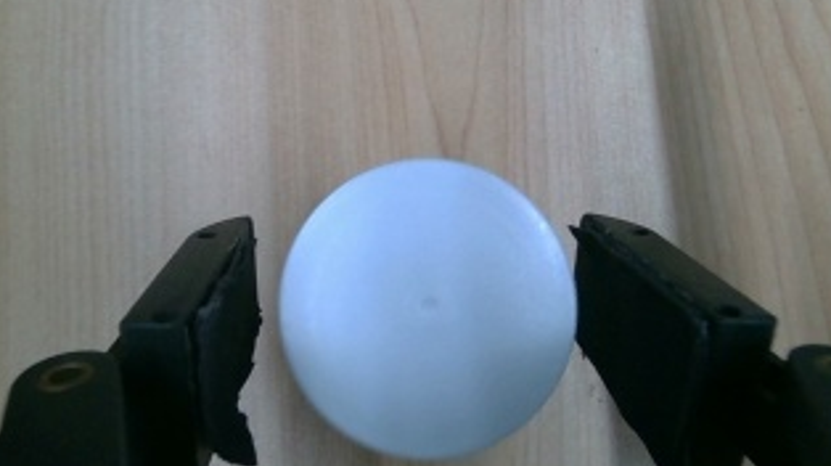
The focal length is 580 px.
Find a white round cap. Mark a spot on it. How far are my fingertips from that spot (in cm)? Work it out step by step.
Where the fingertips would meet: at (412, 248), depth ≈ 11.2 cm
White round cap: at (427, 287), depth ≈ 7.7 cm
Ahead = object depth - fingertip depth = 7.7 - 11.2 = -3.5 cm
Right of the fingertips ≈ -0.1 cm
Down from the fingertips ≈ 0.3 cm
Total distance = √(ahead² + right² + down²) = √((-3.5)² + (-0.1)² + 0.3²) = 3.5 cm
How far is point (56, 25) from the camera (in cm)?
13.7
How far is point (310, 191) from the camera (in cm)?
13.3
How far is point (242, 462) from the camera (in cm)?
12.4
